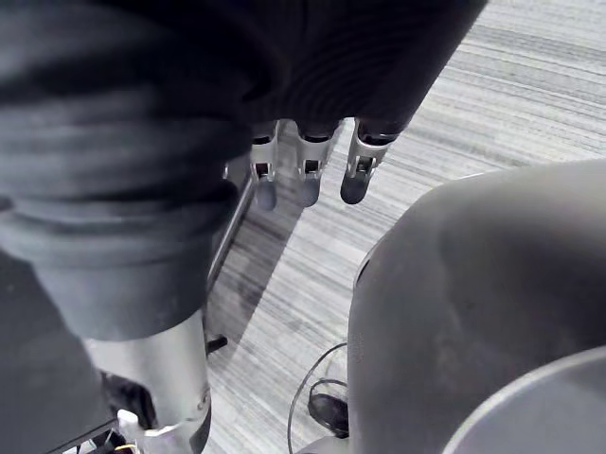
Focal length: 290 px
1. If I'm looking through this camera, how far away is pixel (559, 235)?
9.5cm
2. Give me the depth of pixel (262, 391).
70.7cm
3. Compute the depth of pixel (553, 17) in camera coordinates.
49.3cm
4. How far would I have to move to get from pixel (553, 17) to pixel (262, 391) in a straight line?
97.6cm
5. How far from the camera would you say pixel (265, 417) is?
70.1cm
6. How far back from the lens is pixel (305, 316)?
67.0cm
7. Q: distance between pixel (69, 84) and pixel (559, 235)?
13.2cm
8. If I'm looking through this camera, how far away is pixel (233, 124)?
4.9cm
